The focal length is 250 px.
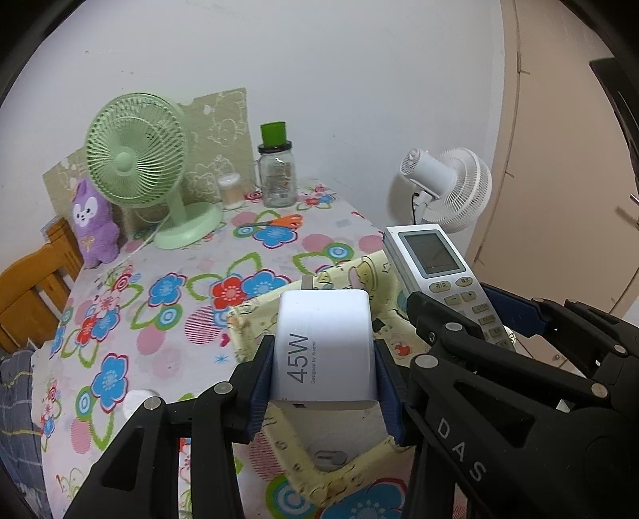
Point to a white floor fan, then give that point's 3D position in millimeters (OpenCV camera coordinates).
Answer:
[450,188], at (373, -263, 609)

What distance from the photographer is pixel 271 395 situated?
90 millimetres

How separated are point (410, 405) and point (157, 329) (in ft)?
1.13

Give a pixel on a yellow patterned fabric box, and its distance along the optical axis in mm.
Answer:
(259,318), 202 mm

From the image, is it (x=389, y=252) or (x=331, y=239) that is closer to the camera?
(x=389, y=252)

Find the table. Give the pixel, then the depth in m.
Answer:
[160, 318], 0.301 m

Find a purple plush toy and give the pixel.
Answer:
[93, 224]

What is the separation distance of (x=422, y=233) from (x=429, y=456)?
0.14 m

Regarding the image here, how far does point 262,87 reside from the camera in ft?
1.43

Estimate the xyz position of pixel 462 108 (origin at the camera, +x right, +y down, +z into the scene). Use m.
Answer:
(0.532, -0.647, 0.650)

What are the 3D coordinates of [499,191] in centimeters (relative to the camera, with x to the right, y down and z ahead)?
(82.2, -40.9, 86.8)

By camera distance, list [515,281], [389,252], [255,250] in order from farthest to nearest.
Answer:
[515,281], [255,250], [389,252]

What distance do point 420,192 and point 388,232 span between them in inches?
23.61

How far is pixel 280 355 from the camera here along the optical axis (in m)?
0.10

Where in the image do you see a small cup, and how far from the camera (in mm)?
[231, 192], 507 mm

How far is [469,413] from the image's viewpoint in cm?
4.4

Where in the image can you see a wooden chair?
[32,287]

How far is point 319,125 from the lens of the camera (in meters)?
0.56

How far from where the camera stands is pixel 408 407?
6.1 centimetres

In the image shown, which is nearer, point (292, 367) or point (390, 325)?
point (292, 367)

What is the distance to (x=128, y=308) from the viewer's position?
316 millimetres

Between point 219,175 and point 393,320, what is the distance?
1.735ft

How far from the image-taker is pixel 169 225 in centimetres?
45.8
